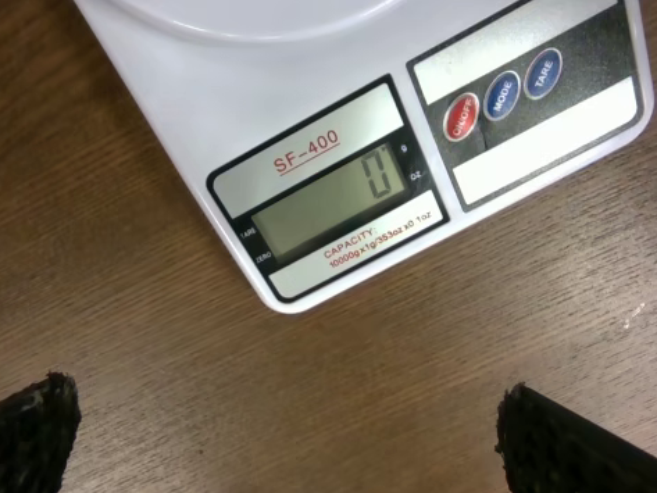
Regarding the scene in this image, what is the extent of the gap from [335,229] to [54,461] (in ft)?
0.35

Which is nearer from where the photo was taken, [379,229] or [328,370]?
[379,229]

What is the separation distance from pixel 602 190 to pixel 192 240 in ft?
0.53

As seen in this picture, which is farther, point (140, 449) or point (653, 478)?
point (140, 449)

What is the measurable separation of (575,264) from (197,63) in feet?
0.54

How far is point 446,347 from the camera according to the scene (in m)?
0.20

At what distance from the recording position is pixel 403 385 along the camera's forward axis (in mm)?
200

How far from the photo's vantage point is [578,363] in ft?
0.68

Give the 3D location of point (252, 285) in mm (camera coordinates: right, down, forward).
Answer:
(-31, 16, 180)

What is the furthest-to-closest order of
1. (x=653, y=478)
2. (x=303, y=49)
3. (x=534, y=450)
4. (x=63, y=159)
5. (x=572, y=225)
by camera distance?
1. (x=572, y=225)
2. (x=63, y=159)
3. (x=303, y=49)
4. (x=534, y=450)
5. (x=653, y=478)

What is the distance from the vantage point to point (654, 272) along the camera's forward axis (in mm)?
197

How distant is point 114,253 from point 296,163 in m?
0.08

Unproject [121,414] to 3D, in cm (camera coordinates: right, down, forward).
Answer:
(-9.0, 7.3, 19.0)

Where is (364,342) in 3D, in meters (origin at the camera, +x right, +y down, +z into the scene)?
(0.015, 0.040, 0.192)

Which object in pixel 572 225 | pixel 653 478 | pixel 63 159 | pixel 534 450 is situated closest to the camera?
pixel 653 478

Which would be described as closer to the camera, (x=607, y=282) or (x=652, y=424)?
(x=607, y=282)

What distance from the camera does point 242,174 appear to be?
14.7 centimetres

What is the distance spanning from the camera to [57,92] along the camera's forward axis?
0.15m

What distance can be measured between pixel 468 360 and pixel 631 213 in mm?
88

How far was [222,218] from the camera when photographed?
0.15 meters

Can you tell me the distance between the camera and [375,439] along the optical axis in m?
0.21

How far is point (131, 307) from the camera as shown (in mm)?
177

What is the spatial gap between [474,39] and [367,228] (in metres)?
0.07
